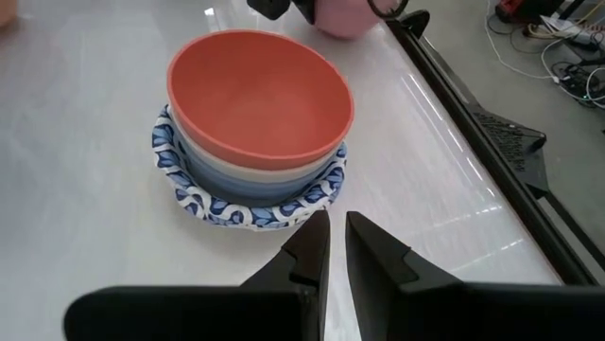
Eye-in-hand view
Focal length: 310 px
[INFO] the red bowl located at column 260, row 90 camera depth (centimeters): 29.9
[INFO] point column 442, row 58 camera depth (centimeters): 222.0
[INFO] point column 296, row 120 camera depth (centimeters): 29.7
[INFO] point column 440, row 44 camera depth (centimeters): 234.6
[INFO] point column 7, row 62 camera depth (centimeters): 36.5
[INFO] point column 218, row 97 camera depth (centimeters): 27.6
